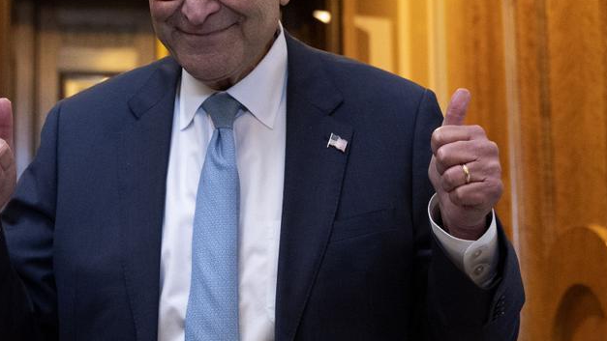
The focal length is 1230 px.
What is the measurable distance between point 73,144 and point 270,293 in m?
0.44

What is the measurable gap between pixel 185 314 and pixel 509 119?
3139mm

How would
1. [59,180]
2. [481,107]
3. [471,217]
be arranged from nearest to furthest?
[471,217] → [59,180] → [481,107]

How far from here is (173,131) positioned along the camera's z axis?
2025mm

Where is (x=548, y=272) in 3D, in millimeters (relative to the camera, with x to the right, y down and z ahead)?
(867, 363, 4428)

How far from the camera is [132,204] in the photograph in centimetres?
190

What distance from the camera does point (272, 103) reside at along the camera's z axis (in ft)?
6.55

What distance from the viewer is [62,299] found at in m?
1.90

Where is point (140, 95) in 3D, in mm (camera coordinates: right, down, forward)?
(-271, -126, 2047)

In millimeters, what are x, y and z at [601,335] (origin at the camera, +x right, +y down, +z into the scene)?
(926, 514, 3893)

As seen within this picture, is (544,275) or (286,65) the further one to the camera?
(544,275)

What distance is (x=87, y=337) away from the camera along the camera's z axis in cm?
186

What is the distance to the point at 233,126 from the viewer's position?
1.97 meters

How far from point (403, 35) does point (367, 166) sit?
4.44 metres

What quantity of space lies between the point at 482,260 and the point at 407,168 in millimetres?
251

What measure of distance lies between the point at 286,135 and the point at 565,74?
2.49 m

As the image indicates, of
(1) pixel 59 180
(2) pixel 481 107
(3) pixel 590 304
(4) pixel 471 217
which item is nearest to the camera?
(4) pixel 471 217

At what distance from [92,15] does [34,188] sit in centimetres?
681

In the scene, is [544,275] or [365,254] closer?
[365,254]

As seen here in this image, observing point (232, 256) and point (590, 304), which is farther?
point (590, 304)

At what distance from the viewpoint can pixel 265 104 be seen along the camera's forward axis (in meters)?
1.99

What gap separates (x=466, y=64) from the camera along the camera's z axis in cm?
546

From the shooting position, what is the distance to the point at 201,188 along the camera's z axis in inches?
73.8
